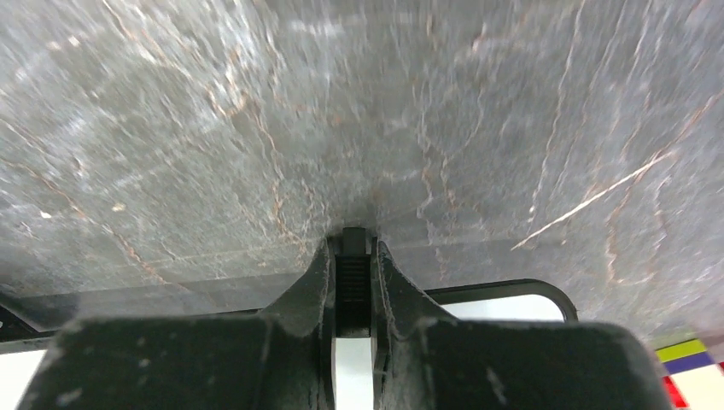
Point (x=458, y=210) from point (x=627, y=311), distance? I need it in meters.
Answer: 0.182 m
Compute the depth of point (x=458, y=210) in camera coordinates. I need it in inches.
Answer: 5.6 in
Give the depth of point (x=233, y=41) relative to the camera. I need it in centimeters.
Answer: 8.5 cm
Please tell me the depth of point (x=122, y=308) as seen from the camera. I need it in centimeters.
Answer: 17.3 cm
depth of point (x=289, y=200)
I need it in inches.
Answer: 5.0 in
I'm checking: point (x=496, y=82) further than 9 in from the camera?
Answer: nope
